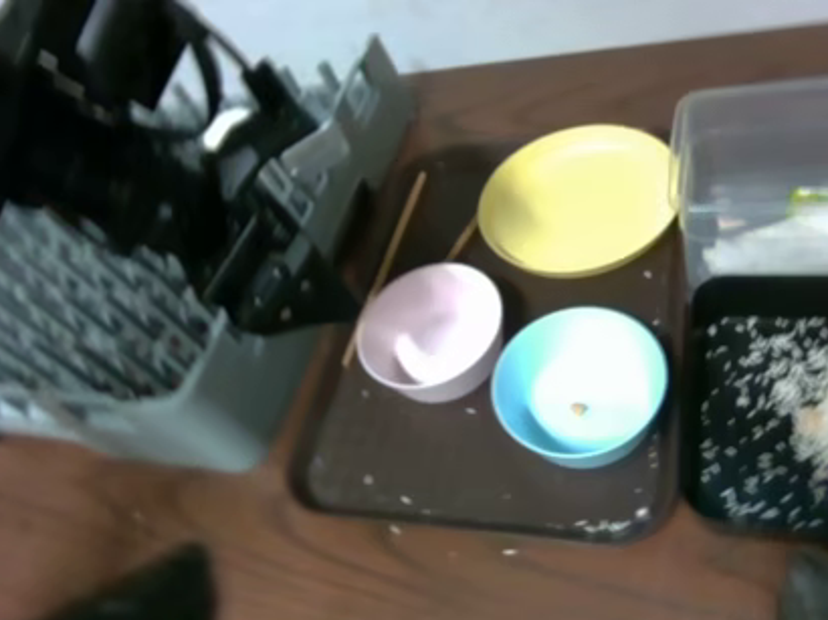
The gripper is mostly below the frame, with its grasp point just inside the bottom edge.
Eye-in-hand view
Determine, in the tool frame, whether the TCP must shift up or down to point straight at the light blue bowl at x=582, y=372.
Down.
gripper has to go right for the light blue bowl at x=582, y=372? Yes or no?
yes
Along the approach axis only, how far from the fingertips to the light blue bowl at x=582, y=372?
37.3 cm.
